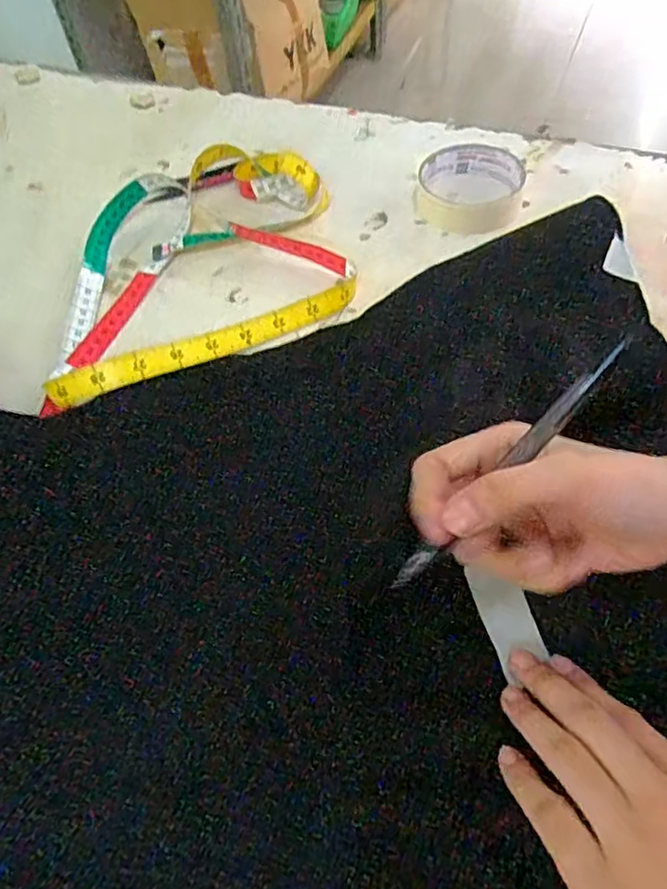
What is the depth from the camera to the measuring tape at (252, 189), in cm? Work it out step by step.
Edges: (44, 388), (356, 286)
Real size parallel to the image plane ≈ 24.4 cm
Apparent size = √((356 - 44)² + (388 - 286)²) = 328 px
Focal length ≈ 610 px
Distance = focal length · real size / apparent size = 610 · 24.4 / 328 = 45.4 cm
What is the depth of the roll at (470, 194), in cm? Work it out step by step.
Edges: (415, 187), (523, 187)
Real size parallel to the image plane ≈ 8.5 cm
Apparent size = 523 - 415 = 108 px
Distance = focal length · real size / apparent size = 610 · 8.5 / 108 = 48.0 cm
